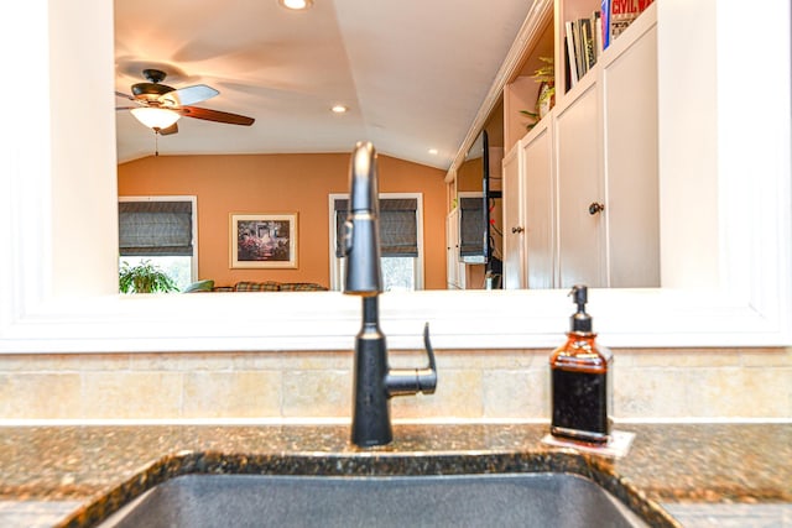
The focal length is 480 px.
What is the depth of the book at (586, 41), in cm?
152.3
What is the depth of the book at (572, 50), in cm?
160.5
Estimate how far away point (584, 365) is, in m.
0.590
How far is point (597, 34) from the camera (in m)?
1.454
